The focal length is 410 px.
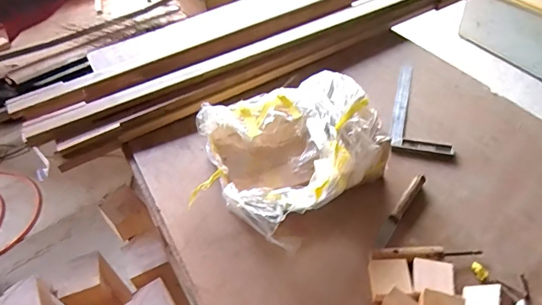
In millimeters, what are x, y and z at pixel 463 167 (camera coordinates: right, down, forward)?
(383, 30, 814)

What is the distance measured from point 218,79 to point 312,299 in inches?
23.09

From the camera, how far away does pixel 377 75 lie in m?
1.031

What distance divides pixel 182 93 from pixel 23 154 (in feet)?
4.768

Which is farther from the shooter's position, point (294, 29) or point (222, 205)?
point (294, 29)

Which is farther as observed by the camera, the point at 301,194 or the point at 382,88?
the point at 382,88

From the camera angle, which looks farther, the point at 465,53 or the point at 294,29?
the point at 465,53

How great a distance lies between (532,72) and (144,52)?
1.785 m

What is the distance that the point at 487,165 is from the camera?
2.662 ft

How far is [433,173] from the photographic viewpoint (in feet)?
2.667

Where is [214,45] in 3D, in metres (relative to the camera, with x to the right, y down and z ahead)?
(-0.153, -0.290, 1.110)

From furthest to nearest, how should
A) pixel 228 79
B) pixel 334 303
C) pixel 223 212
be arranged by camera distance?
pixel 228 79 → pixel 223 212 → pixel 334 303

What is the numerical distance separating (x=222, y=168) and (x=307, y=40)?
506 millimetres

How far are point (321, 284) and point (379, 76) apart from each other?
1.853 ft

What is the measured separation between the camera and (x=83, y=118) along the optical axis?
95.0 cm

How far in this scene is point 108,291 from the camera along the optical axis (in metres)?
0.884

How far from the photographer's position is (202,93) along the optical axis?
1007 millimetres

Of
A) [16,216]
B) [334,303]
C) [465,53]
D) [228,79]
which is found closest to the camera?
[334,303]

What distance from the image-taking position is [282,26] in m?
1.165

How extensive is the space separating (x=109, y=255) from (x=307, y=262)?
1118mm

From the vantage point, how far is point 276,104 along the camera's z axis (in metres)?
0.854

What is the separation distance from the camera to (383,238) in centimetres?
73.3

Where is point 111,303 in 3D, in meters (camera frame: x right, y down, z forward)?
(-0.346, 0.327, 0.885)
